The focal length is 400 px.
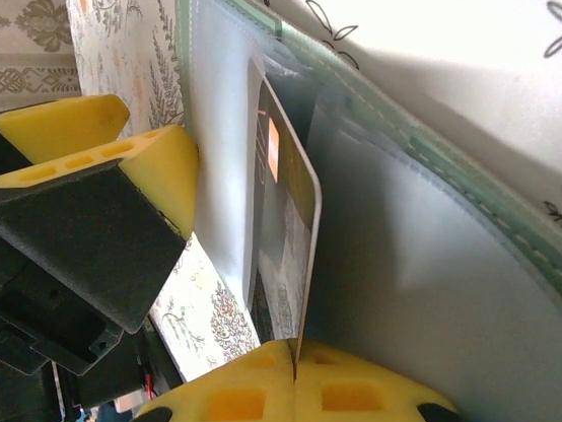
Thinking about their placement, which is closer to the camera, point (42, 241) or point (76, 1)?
point (42, 241)

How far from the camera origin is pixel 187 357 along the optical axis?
0.856 ft

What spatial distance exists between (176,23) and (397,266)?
0.129m

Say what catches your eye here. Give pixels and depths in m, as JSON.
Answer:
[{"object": "card holder", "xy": [530, 244], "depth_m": 0.051}]

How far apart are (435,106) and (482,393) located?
0.153 ft

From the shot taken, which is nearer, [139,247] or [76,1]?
[139,247]

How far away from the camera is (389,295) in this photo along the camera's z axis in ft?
0.252

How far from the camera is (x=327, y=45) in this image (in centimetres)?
8.1

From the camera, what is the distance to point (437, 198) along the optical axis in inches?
2.47

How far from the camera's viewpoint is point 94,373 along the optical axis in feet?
1.092

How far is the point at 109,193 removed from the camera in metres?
0.115

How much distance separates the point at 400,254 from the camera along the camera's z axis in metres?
0.072

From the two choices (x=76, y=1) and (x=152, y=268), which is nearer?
(x=152, y=268)

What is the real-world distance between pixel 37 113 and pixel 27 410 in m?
0.224

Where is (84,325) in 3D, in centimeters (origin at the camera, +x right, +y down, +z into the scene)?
(-6.5, 3.8, 13.1)

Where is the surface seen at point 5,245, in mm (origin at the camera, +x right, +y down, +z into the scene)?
(-74, 9, 108)

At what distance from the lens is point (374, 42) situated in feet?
0.235

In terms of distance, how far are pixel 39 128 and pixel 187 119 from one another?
9.4 centimetres
